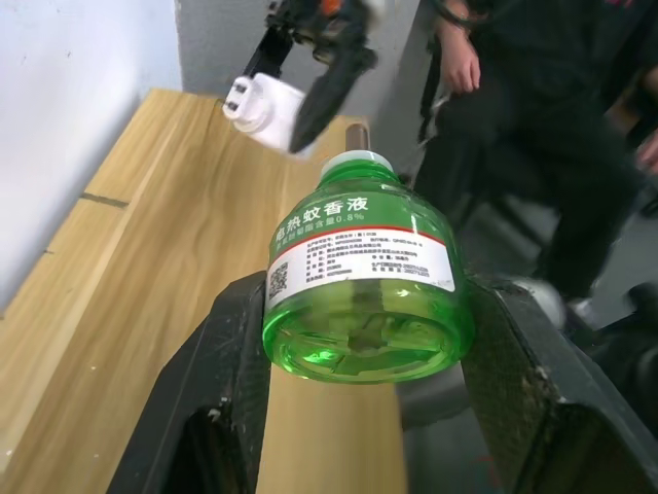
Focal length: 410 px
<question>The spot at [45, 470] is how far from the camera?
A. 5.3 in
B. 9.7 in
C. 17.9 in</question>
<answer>B</answer>
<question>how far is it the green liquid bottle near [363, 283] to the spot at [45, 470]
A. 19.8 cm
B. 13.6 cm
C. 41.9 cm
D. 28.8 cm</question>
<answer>D</answer>
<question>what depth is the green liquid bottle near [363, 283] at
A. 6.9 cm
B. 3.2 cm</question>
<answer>A</answer>
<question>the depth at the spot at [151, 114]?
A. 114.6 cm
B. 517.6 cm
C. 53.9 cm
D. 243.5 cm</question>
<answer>C</answer>
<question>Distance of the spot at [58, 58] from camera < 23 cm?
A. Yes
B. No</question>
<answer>B</answer>
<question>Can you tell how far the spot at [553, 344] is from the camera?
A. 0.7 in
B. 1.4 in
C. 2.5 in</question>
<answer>C</answer>
